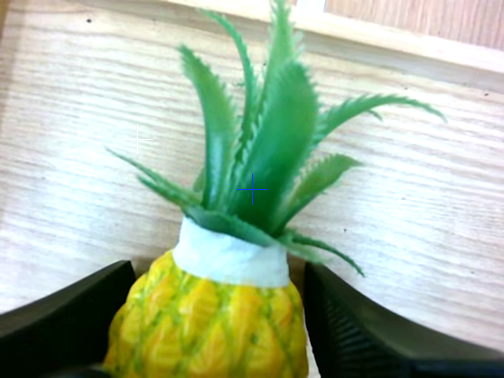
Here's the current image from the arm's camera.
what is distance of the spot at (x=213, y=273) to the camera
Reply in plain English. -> The photo places the spot at (x=213, y=273) at a depth of 7.9 centimeters.
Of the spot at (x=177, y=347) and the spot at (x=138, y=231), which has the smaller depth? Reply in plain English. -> Of the spot at (x=177, y=347) and the spot at (x=138, y=231), the shallower in depth is the spot at (x=177, y=347).
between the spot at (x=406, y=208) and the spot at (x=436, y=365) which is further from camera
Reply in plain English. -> Between the spot at (x=436, y=365) and the spot at (x=406, y=208), the one that lies farther from the camera is the spot at (x=406, y=208).
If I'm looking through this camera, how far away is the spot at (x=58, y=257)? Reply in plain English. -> The spot at (x=58, y=257) lies at roughly 12.4 centimeters from the camera.
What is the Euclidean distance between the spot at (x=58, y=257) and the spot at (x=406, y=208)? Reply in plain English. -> The straight-line distance between the spot at (x=58, y=257) and the spot at (x=406, y=208) is 14.5 centimeters.
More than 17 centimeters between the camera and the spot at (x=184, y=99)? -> No.
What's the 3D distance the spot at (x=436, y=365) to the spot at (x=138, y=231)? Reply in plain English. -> A string stretched from the spot at (x=436, y=365) to the spot at (x=138, y=231) would measure 10.8 centimeters.
